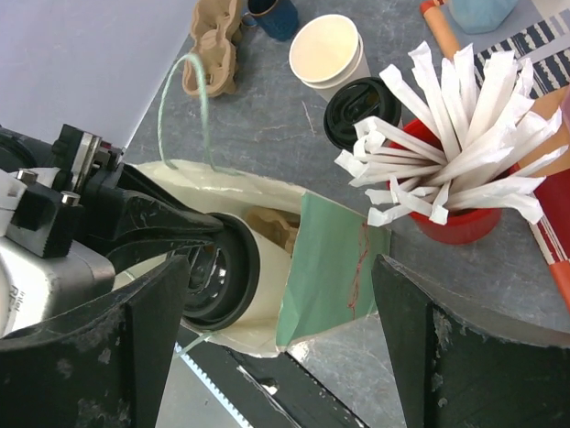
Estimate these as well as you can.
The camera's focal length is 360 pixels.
| camera range to the spot at pixel x=358, y=96 | 0.398 m |
| estimated depth of the spot at pixel x=97, y=363 | 0.077 m |
| sensor-to-spot at pixel x=556, y=24 distance | 0.428 m |
| the spot at pixel x=54, y=215 vs the spot at pixel x=555, y=228 farther | The spot at pixel x=555, y=228 |
| camera-to-spot at pixel x=178, y=127 distance | 0.710 m |
